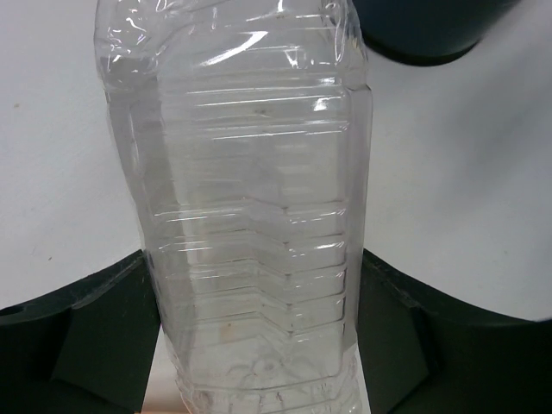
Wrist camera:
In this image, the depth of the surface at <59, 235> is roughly 314 millimetres.
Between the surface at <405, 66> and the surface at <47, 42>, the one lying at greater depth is the surface at <405, 66>.
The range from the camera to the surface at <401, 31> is 367 millimetres.
